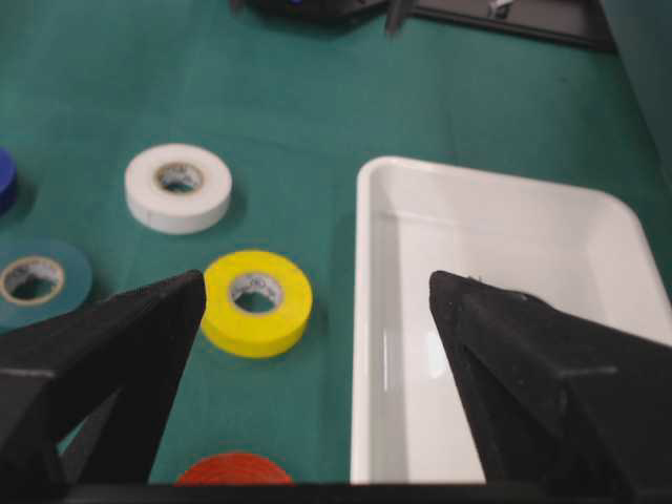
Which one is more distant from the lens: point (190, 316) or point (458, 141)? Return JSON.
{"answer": "point (458, 141)"}
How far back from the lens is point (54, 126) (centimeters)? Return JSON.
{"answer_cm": 53.0}
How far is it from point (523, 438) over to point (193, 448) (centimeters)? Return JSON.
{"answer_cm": 29.9}
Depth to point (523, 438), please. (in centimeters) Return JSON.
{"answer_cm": 12.0}
